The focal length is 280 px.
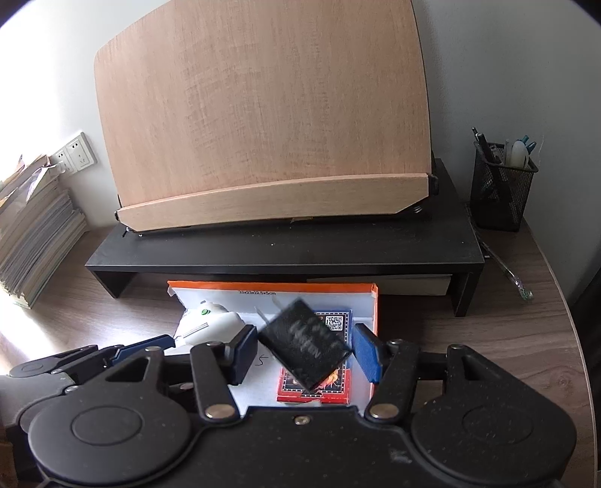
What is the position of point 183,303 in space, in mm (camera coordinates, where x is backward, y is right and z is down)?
(-314, -142, 48)

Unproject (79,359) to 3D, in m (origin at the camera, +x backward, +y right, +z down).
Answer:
(-0.131, -0.144, 0.062)

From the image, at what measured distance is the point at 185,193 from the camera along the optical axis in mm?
297

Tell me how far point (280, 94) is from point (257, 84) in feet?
0.084

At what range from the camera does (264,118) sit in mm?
235

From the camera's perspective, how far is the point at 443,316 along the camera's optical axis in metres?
0.246

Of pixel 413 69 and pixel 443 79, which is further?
pixel 443 79

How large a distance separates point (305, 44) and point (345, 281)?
22.8 cm

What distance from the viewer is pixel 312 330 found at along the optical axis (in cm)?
13.2

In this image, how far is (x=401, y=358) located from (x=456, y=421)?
34 mm

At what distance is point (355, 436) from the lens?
0.050 metres

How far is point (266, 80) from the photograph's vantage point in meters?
0.214

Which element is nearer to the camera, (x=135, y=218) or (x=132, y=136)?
(x=132, y=136)

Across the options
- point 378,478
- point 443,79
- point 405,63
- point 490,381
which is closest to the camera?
point 378,478

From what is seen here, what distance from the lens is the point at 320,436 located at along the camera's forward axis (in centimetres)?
5.1

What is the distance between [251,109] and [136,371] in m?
0.239

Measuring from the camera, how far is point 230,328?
236mm

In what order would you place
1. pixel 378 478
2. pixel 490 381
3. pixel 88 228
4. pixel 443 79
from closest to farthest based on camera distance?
pixel 378 478 < pixel 490 381 < pixel 443 79 < pixel 88 228

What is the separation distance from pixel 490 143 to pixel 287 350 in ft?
1.083

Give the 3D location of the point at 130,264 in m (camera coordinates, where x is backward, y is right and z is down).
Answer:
(-0.295, -0.209, 0.001)

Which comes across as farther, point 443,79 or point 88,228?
point 88,228

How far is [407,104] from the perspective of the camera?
0.198 meters

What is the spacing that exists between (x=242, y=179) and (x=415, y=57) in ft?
0.668
